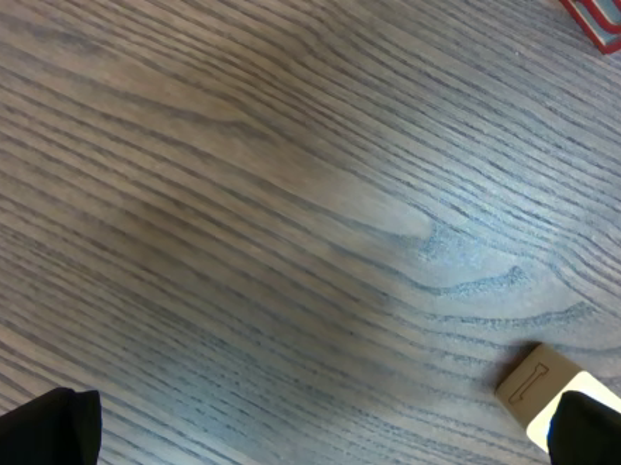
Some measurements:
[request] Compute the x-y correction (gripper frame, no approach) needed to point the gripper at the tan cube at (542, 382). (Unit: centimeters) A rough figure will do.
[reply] 8 right, then 4 down
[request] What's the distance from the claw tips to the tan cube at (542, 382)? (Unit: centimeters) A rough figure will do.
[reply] 11
